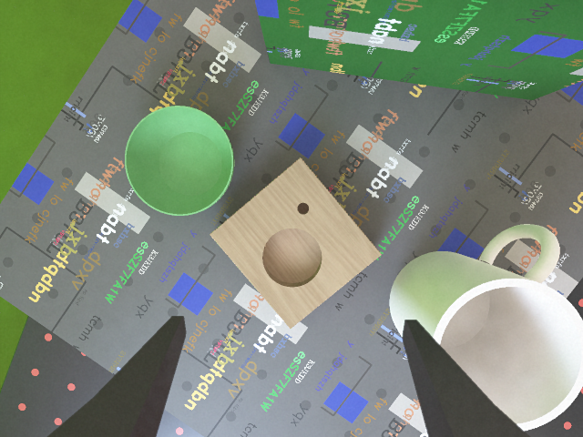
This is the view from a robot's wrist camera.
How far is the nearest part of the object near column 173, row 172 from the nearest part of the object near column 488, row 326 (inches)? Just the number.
6.2
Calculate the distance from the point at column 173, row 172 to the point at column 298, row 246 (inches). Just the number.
4.9
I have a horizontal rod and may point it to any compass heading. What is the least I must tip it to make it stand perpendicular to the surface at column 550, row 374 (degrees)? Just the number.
0
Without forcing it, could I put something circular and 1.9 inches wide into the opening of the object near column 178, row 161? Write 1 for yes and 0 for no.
1
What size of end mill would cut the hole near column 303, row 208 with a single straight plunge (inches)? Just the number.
0.4
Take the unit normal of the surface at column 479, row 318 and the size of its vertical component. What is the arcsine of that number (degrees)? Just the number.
90
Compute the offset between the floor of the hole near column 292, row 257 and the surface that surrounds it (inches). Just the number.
0.6
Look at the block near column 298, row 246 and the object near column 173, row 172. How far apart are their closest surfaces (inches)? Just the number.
0.6
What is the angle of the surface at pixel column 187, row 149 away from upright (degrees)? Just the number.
90
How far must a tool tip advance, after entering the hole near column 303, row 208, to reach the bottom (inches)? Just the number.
0.5
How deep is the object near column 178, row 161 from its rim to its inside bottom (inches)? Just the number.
1.3
